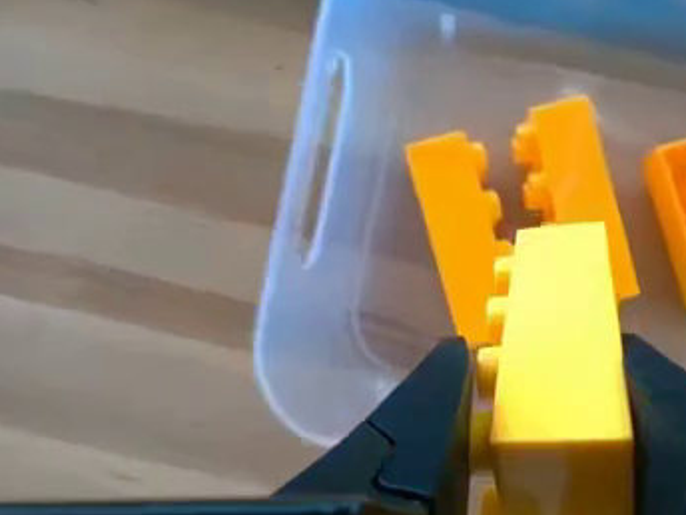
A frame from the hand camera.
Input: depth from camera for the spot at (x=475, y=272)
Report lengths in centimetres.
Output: 19.2 cm or so.
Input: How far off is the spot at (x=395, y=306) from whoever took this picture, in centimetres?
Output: The camera is 23.2 cm from the spot at (x=395, y=306).
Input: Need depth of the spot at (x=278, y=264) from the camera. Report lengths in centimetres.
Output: It's roughly 15.7 cm from the lens.
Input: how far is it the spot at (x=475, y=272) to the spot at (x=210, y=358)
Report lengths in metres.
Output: The distance is about 0.102 m.
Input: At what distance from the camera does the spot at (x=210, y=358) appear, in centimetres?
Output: I'd estimate 23.9 cm.
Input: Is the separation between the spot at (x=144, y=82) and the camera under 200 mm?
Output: No
